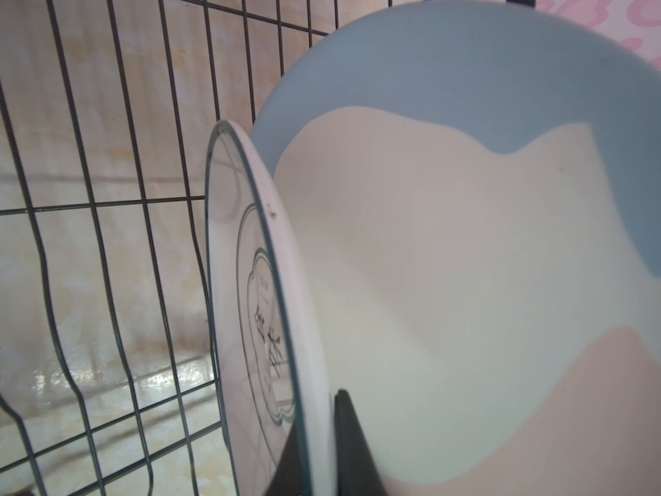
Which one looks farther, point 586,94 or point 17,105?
point 17,105

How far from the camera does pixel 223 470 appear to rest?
254mm

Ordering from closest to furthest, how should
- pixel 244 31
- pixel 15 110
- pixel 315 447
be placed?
pixel 315 447, pixel 15 110, pixel 244 31

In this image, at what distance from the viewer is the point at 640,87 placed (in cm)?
6.8

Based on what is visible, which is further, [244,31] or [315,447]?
[244,31]

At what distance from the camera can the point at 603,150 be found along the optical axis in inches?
2.97

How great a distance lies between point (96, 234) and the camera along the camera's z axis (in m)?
0.177

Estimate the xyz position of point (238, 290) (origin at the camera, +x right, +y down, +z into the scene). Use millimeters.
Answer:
(-57, 24, 168)

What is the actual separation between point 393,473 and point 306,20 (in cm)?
30.9

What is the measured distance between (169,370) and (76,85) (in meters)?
0.192

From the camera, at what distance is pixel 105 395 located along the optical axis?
0.635 feet

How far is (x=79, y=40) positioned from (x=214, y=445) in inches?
11.68

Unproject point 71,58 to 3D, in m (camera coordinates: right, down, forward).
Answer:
(-0.154, -0.106, 0.160)

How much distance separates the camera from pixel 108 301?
186 millimetres

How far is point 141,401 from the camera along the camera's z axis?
0.679ft

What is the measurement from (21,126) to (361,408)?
0.235 metres

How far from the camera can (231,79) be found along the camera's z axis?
8.32 inches
